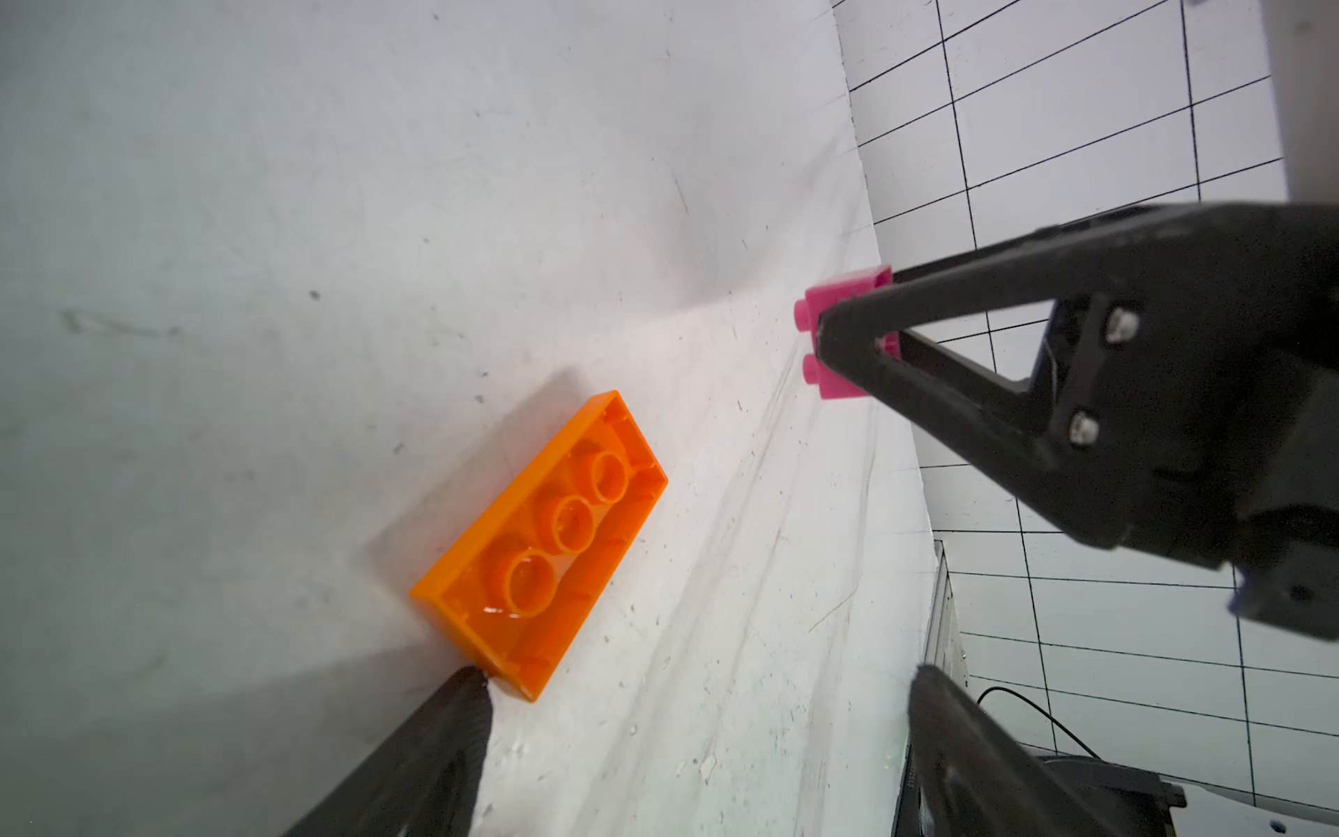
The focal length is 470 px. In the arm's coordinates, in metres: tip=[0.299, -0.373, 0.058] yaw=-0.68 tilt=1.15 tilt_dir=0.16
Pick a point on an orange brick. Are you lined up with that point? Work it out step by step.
Orange brick: pixel (539, 546)
Spot straight below the gripper: (560, 664)
Offset right in the image ≈ -0.017 m
Offset up in the image ≈ 0.026 m
Image right, in the arm's axes = (cos(yaw), sin(yaw)) = (cos(-0.68), sin(-0.68)) = (0.778, -0.629)
Image up, in the arm's axes = (-sin(yaw), cos(yaw)) = (0.629, 0.778)
Move = offset right × image right + offset up × image up = -0.017 × (0.778, -0.629) + 0.026 × (0.629, 0.778) = (0.003, 0.031) m
New position = tip + move = (0.299, -0.373) + (0.003, 0.031) = (0.302, -0.342) m
Distance to move = √(0.003² + 0.031²) = 0.031 m
Lined up (within 0.02 m)? 0.031 ≥ 0.02, so no
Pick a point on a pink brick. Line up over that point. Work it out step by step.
Pink brick: pixel (844, 290)
Spot straight below the gripper: (560, 664)
Offset right in the image ≈ 0.039 m
Offset up in the image ≈ 0.095 m
Image right, in the arm's axes = (cos(yaw), sin(yaw)) = (cos(-0.68), sin(-0.68)) = (0.778, -0.629)
Image up, in the arm's axes = (-sin(yaw), cos(yaw)) = (0.629, 0.778)
Move = offset right × image right + offset up × image up = 0.039 × (0.778, -0.629) + 0.095 × (0.629, 0.778) = (0.090, 0.049) m
New position = tip + move = (0.299, -0.373) + (0.090, 0.049) = (0.389, -0.324) m
Distance to move = √(0.090² + 0.049²) = 0.102 m
Lined up to begin with (within 0.02 m)? 0.102 ≥ 0.02, so no
